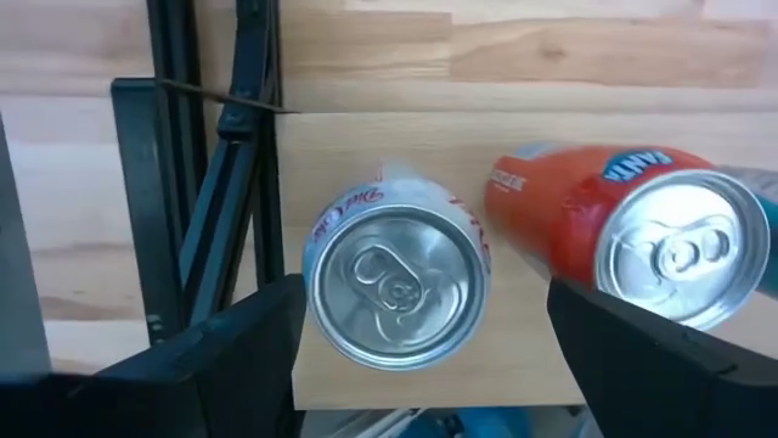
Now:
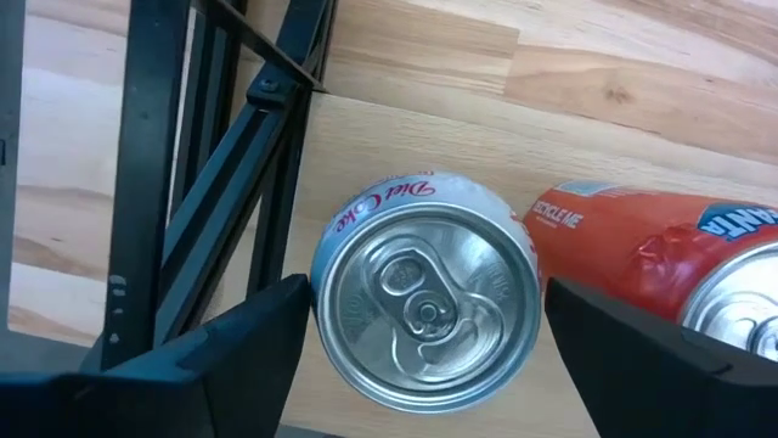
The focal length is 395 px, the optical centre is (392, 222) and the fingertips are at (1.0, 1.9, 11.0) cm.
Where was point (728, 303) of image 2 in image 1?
[631, 232]
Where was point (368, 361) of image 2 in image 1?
[360, 337]
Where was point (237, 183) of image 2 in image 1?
[227, 213]
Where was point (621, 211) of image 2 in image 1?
[552, 170]
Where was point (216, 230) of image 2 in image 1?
[219, 256]
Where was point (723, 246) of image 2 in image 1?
[620, 189]
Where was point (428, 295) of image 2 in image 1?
[395, 278]
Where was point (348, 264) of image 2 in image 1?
[327, 266]
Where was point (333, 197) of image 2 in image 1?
[315, 203]
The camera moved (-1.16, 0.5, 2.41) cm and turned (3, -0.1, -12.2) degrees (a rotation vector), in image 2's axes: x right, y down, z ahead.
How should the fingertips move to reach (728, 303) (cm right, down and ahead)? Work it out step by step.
Same point in image 1: (631, 232)
Lens distortion: small
Corrected for the turn = (631, 232) rotated by (-3, 0.1, 12.2) degrees = (624, 303)
Shift in x = 624 - 728 = -104 px
Pixels from centre = 624 - 392 = 232 px
Depth = (focal length · move right - pixels from centre · move ahead) / shift = (395 · (-1.16) - 232 · 2.41) / (-104) = (-458.2 - 559.12) / (-104) = -1017.32 / (-104) = 9.8 cm
Right of the camera ≈ 8.5 cm
Down from the camera ≈ 2.0 cm
From the fingertips = (right, down, depth) - fingertips = (8.5, 2.0, 9.8) - (1.0, 1.9, 11.0) = (7.5, 0.1, -1.2) cm
Would closing now pinch that exact spot? no
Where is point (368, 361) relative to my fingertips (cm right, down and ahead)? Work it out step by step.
Same point in image 1: (360, 337)
Lens distortion: small
Corrected for the turn = (360, 337) rotated by (-3, 0.1, 12.2) degrees = (334, 350)
Shift in x = 334 - 368 = -34 px
Pixels from centre = 334 - 392 = -58 px
Depth = (focal length · move right - pixels from centre · move ahead) / shift = (395 · (-1.16) - (-58) · 2.41) / (-34) = (-458.2 - (-139.78)) / (-34) = -318.42 / (-34) = 9.4 cm
Right of the camera = (x - centre x) · depth / focal length = (368 - 392) · 9.4 / 395 = -0.6 cm
Down from the camera = (y - centre y) · depth / focal length = (361 - 222) · 9.4 / 395 = 3.3 cm
From the fingertips = (right, down, depth) - fingertips = (-0.6, 3.3, 9.4) - (1.0, 1.9, 11.0) = (-1.6, 1.4, -1.6) cm
Would closing now pinch that exact spot? yes
